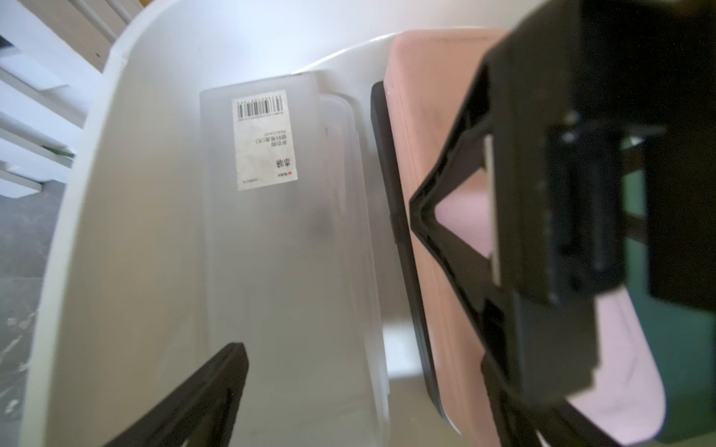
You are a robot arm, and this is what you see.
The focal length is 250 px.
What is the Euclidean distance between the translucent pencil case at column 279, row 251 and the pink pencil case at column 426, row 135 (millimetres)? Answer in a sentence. In the real scene, the translucent pencil case at column 279, row 251 and the pink pencil case at column 426, row 135 are separated by 92 millimetres, point to point.
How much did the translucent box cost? I can't tell what the translucent box cost from the photo.
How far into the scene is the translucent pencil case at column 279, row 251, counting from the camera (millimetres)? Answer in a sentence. The distance between the lens and the translucent pencil case at column 279, row 251 is 124 millimetres.
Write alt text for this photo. A white bin holding a translucent plastic box with a barcode label and a pink case, seen past black gripper parts.
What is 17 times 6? 17 times 6 is 102.
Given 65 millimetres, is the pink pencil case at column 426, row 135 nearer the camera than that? Nope
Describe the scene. The view looks down into a white bin with a frosted plastic box on the left and a pink case on the right. Black gripper parts block some of the view, and something dark green shows at the right edge. White slats and a grey surface are visible outside the bin on the left.
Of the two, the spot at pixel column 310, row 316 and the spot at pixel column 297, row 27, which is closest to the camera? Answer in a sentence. Depth-wise, of the spot at pixel column 310, row 316 and the spot at pixel column 297, row 27, the nearer is the spot at pixel column 310, row 316.
